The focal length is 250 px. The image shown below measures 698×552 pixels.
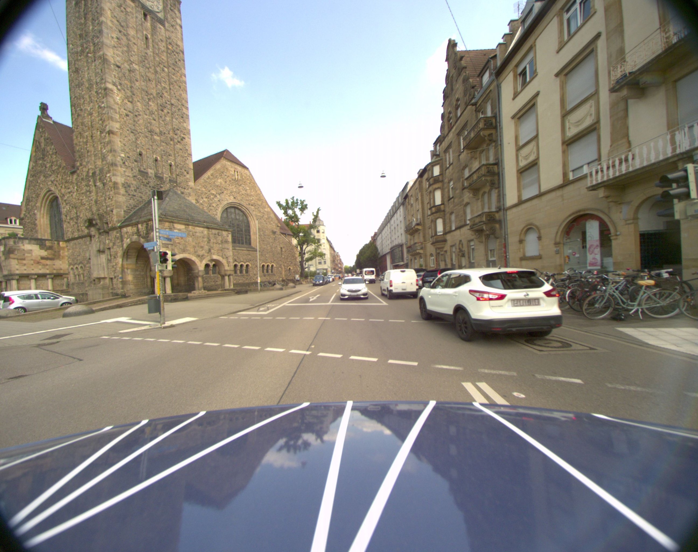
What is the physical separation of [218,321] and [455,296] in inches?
411

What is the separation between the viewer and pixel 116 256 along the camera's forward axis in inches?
853

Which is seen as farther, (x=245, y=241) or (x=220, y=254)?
(x=245, y=241)

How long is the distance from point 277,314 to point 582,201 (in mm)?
16100

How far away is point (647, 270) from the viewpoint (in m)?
10.0

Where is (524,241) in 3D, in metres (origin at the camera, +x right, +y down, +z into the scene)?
(11.63, -2.49, 16.33)

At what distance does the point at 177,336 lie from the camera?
337 inches

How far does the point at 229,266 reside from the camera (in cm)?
2488

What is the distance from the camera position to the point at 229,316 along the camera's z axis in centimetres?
1262

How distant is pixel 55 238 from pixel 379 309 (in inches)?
1580

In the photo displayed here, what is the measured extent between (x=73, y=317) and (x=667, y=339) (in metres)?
24.1

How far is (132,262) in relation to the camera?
867 inches

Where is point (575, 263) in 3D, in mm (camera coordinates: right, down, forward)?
(12548, -861, 13674)

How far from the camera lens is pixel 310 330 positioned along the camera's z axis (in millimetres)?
7797

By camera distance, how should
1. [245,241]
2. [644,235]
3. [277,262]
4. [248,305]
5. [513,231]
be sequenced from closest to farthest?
[644,235]
[248,305]
[513,231]
[245,241]
[277,262]

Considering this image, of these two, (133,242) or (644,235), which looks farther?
(133,242)

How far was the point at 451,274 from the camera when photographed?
16.0m

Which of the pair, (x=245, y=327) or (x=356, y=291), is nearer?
(x=245, y=327)

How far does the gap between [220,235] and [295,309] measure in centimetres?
1559

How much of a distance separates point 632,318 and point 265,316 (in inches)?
495

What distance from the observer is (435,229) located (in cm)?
3011

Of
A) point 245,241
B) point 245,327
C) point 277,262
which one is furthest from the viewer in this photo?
point 277,262

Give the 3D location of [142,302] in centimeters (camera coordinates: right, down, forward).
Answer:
(-1535, 173, 1805)
